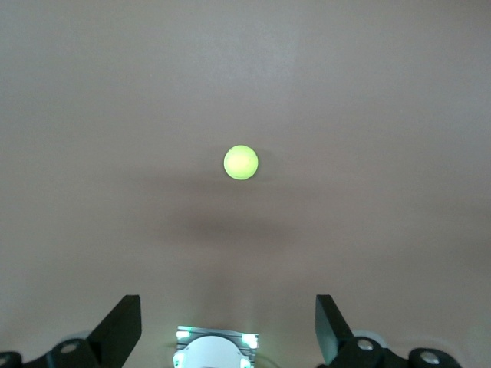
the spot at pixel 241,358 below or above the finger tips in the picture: Below.
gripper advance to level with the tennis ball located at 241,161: 39.8 cm.
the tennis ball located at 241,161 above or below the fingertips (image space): Above.
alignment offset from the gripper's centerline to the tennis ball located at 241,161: 0.3 cm left, 7.6 cm up.
